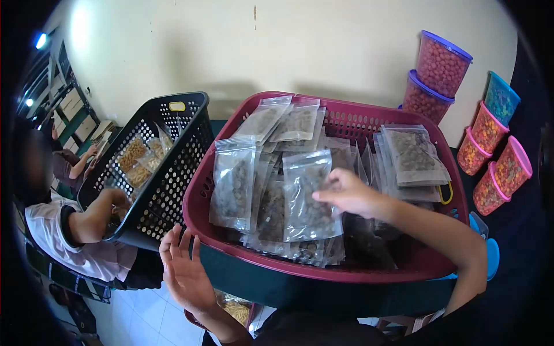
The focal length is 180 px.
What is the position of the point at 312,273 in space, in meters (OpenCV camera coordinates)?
(0.043, 0.148, 0.214)

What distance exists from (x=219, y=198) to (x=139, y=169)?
19.84 inches

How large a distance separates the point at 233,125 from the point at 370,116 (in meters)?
0.367

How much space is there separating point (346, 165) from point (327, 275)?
293mm

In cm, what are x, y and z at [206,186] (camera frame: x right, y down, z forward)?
(-15.2, 3.8, 33.3)

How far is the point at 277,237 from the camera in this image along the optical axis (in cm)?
30.9

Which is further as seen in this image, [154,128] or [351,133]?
[154,128]

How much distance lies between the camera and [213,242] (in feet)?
0.788

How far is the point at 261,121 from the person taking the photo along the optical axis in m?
0.387

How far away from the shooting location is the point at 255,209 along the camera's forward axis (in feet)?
1.066

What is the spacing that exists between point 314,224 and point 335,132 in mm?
331

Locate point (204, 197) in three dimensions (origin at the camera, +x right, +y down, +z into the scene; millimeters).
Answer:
(-153, 60, 327)

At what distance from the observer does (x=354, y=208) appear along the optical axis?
0.231 m

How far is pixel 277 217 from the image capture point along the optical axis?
326 mm

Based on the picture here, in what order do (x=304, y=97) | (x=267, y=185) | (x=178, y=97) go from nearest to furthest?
1. (x=267, y=185)
2. (x=304, y=97)
3. (x=178, y=97)

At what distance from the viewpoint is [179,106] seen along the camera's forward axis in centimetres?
58.1

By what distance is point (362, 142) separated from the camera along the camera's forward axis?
1.630ft

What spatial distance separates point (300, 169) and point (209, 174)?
0.602 ft

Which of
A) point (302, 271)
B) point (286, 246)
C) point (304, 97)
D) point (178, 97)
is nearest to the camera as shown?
point (302, 271)

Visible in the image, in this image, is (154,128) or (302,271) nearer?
(302,271)

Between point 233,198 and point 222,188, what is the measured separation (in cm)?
3.1

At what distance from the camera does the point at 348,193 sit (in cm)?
23.6
